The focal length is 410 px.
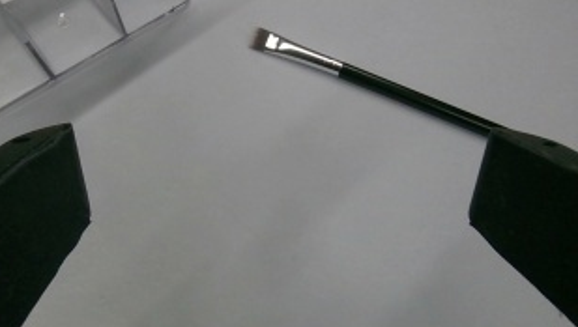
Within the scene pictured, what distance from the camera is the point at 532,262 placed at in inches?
3.14

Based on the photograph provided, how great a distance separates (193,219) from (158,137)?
4.4cm

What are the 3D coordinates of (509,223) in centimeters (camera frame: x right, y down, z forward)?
(4.4, 1.2, 8.4)

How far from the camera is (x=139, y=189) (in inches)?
6.98

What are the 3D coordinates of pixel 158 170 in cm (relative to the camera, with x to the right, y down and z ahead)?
(-6.0, 0.3, 18.2)

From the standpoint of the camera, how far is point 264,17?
0.727 feet

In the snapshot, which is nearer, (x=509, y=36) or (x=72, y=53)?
(x=72, y=53)

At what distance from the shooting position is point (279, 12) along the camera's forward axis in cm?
22.4

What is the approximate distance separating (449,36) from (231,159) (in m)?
0.137

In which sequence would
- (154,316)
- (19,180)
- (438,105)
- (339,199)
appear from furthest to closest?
(438,105) → (339,199) → (154,316) → (19,180)

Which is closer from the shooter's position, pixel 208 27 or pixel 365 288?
pixel 365 288

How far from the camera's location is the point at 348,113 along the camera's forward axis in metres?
0.203

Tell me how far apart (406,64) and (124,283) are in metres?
0.173

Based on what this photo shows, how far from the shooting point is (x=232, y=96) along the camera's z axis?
0.658ft

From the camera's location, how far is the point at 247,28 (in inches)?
8.56

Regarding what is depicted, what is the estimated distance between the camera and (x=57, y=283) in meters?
0.158

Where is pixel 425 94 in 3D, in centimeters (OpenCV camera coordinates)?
(6.8, -3.5, 21.2)

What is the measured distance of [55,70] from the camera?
19.1 cm

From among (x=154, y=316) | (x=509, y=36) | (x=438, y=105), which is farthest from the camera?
(x=509, y=36)

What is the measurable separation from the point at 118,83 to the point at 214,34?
56 millimetres

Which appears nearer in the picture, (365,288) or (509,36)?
(365,288)

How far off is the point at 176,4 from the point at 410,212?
0.521 feet
